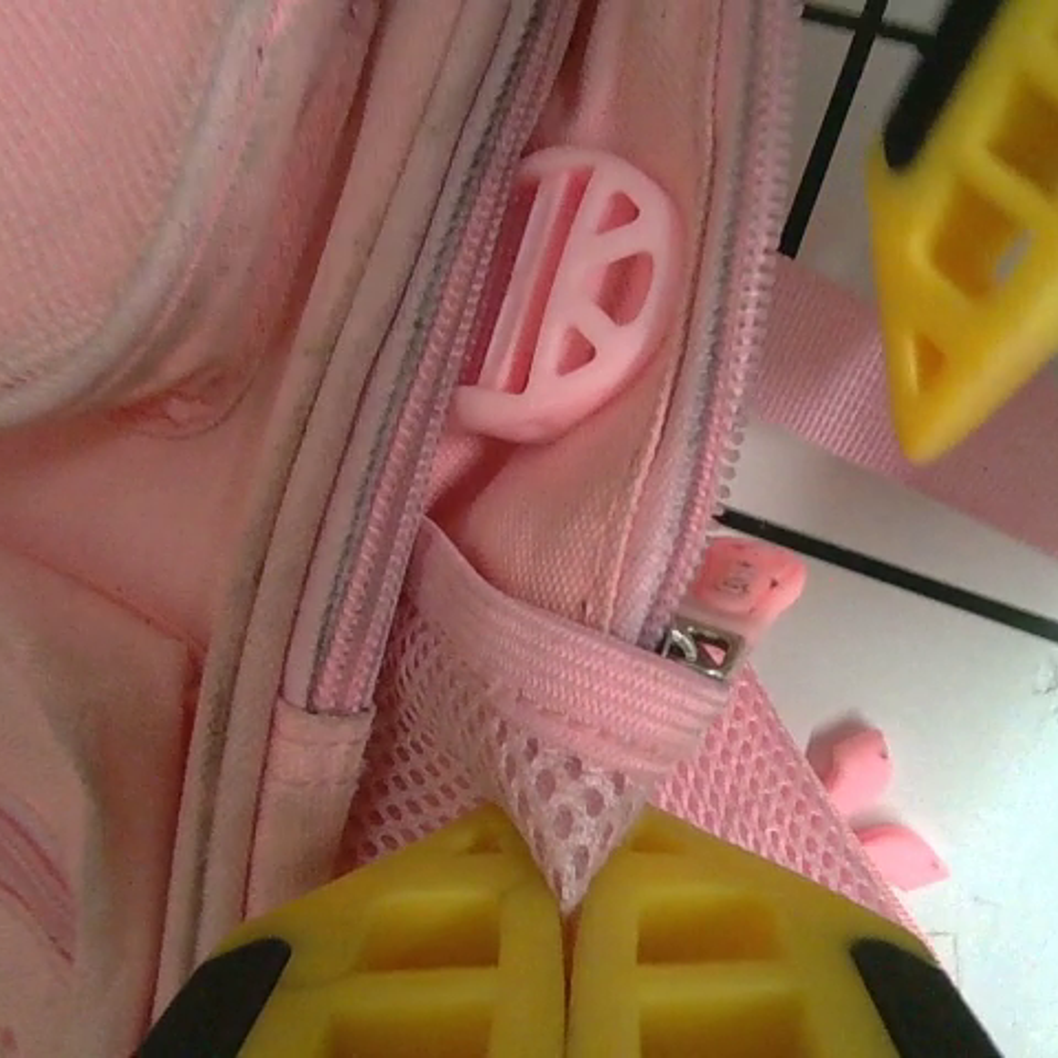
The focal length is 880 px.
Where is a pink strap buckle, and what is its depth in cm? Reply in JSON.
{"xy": [583, 318], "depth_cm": 8.8}
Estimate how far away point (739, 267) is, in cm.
8.0
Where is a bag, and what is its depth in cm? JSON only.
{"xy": [245, 596], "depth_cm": 9.6}
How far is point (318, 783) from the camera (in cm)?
9.6
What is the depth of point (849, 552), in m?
0.164
